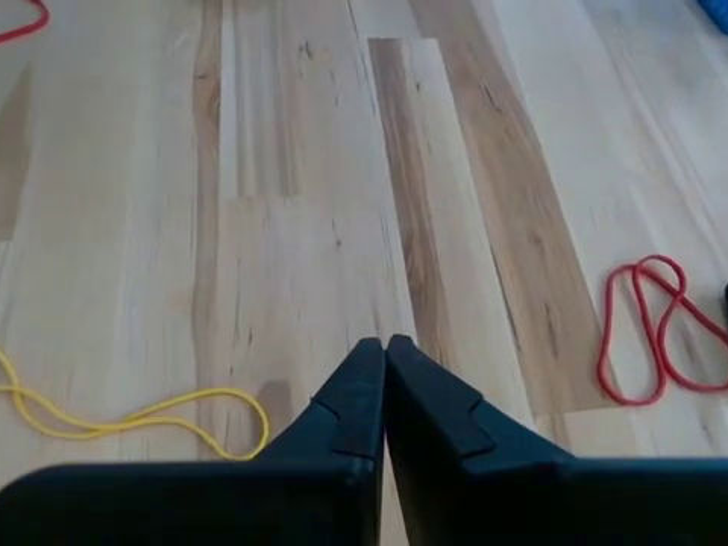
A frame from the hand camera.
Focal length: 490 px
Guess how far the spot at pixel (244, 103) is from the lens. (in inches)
Approximately 10.6 in.

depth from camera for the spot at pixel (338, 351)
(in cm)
The spot at pixel (338, 351) sits about 21.4 cm away.

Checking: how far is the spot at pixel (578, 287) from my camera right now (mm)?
That's 242 mm.

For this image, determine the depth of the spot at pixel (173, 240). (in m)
About 0.227 m from the camera.

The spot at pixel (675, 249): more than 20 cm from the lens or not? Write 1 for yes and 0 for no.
1

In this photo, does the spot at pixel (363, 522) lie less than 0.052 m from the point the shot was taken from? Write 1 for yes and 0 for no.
1

